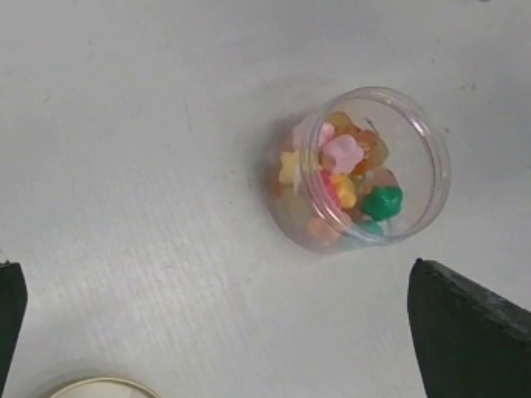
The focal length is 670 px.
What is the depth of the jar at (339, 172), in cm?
35.7
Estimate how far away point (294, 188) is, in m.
0.359
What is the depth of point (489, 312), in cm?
10.6
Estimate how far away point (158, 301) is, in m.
0.354
